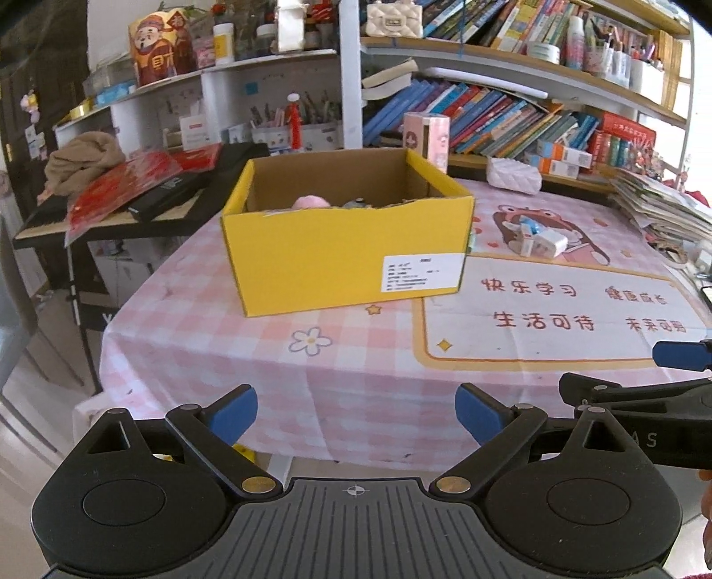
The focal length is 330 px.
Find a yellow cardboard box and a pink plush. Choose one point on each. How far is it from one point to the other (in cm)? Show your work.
Yellow cardboard box: at (404, 248), depth: about 31.4 cm
Pink plush: at (310, 201), depth: about 29.5 cm
Difference across the image: about 9.7 cm
Depth difference = 31.4 - 29.5 = 1.9 cm
Straight-line distance = sqrt(difference across the image^2 + depth difference^2) = sqrt(9.7^2 + 1.9^2) = 9.9 cm
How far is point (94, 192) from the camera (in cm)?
64.9
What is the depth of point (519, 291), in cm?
36.6
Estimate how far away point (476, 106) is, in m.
0.665
